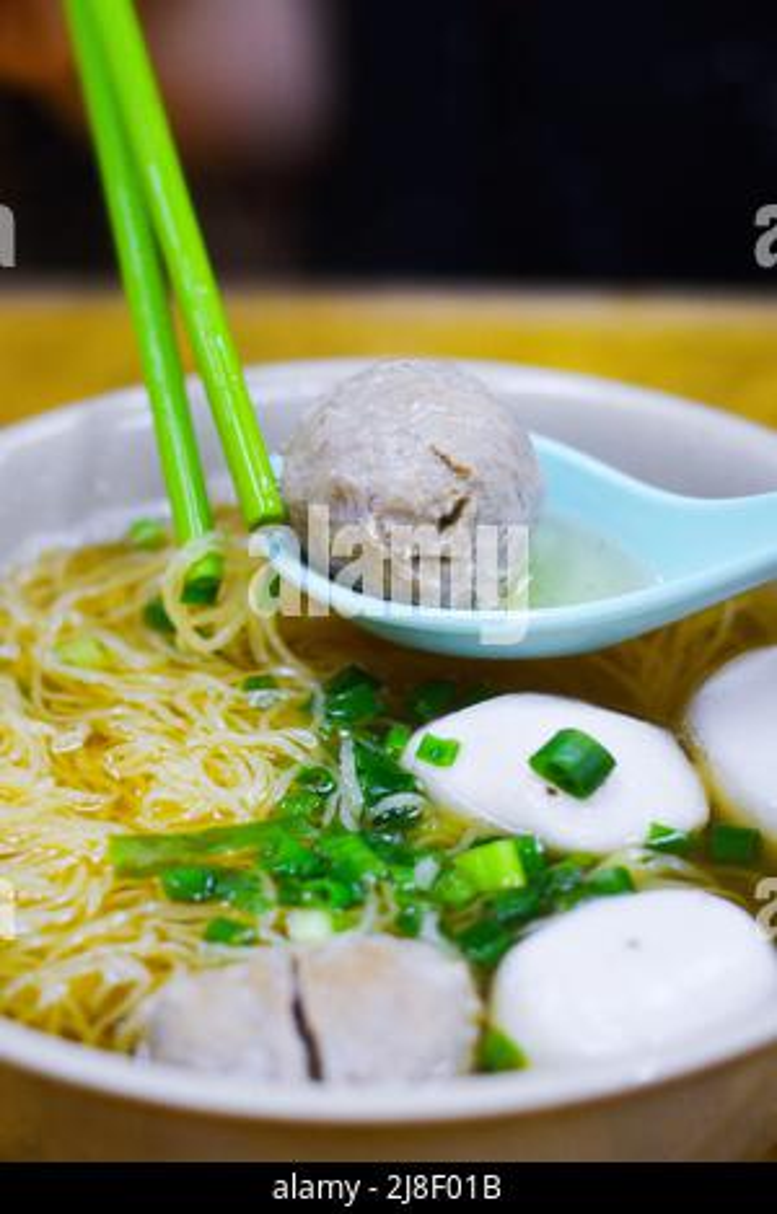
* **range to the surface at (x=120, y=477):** 0.403 meters
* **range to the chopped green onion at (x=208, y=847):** 0.320 meters
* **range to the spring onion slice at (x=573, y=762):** 0.316 meters
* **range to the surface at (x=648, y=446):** 0.394 meters
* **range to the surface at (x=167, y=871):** 0.317 meters
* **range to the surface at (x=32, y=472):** 0.389 meters
